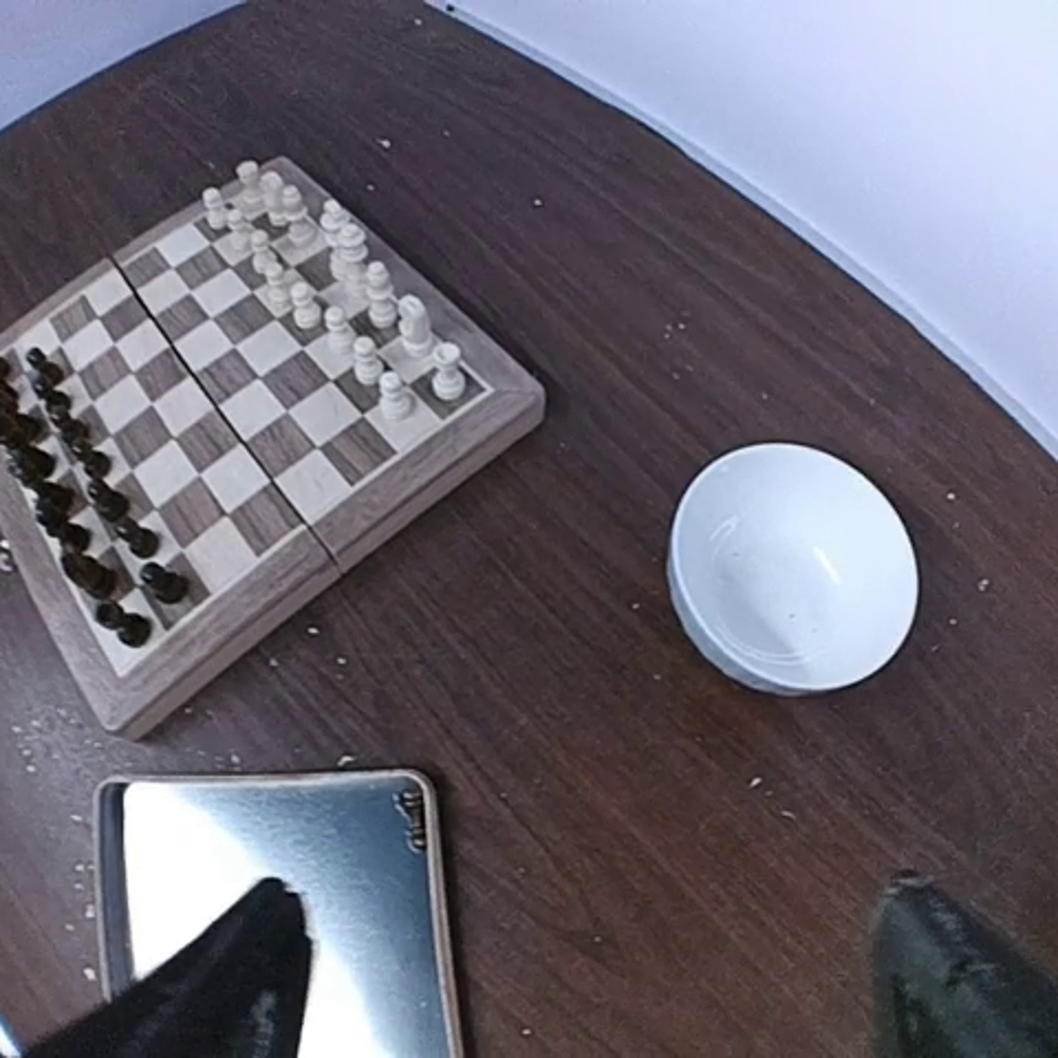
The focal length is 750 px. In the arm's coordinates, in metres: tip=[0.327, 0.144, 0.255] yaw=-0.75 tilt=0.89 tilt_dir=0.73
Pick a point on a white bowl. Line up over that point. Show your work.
White bowl: pixel (792, 563)
Spot straight below the gripper: (529, 889)
Offset right in the picture ≈ 0.130 m
Offset up in the picture ≈ 0.154 m
Picture right, in the arm's axes = (cos(yaw), sin(yaw)) = (cos(-0.75), sin(-0.75)) = (0.732, -0.682)
Picture up, in the arm's axes = (-sin(yaw), cos(yaw)) = (0.682, 0.732)
Move = offset right × picture right + offset up × picture up = 0.130 × (0.732, -0.682) + 0.154 × (0.682, 0.732) = (0.200, 0.024) m
Target = tip + move = (0.327, 0.144) + (0.200, 0.024) = (0.527, 0.168) m
Distance to move = √(0.200² + 0.024²) = 0.201 m
Already lined up (within 0.02 m)? 0.201 ≥ 0.02, so no
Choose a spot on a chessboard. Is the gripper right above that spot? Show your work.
Chessboard: pixel (219, 417)
Spot straight below the gripper: (529, 889)
Offset right in the picture ≈ -0.173 m
Offset up in the picture ≈ 0.227 m
Picture right, in the arm's axes = (cos(yaw), sin(yaw)) = (cos(-0.75), sin(-0.75)) = (0.732, -0.682)
Picture up, in the arm's axes = (-sin(yaw), cos(yaw)) = (0.682, 0.732)
Move = offset right × picture right + offset up × picture up = -0.173 × (0.732, -0.682) + 0.227 × (0.682, 0.732) = (0.028, 0.284) m
Target = tip + move = (0.327, 0.144) + (0.028, 0.284) = (0.355, 0.428) m
Distance to move = √(0.028² + 0.284²) = 0.285 m
Lined up (within 0.02 m)? 0.285 ≥ 0.02, so no
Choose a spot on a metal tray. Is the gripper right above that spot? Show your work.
Metal tray: pixel (351, 838)
Spot straight below the gripper: (529, 889)
Offset right in the picture ≈ -0.082 m
Offset up in the picture ≈ 0.019 m
Picture right, in the arm's axes = (cos(yaw), sin(yaw)) = (cos(-0.75), sin(-0.75)) = (0.732, -0.682)
Picture up, in the arm's axes = (-sin(yaw), cos(yaw)) = (0.682, 0.732)
Move = offset right × picture right + offset up × picture up = -0.082 × (0.732, -0.682) + 0.019 × (0.682, 0.732) = (-0.047, 0.070) m
Target = tip + move = (0.327, 0.144) + (-0.047, 0.070) = (0.280, 0.214) m
Distance to move = √((-0.047)² + 0.070²) = 0.084 m
Lined up (within 0.02 m)? 0.084 ≥ 0.02, so no
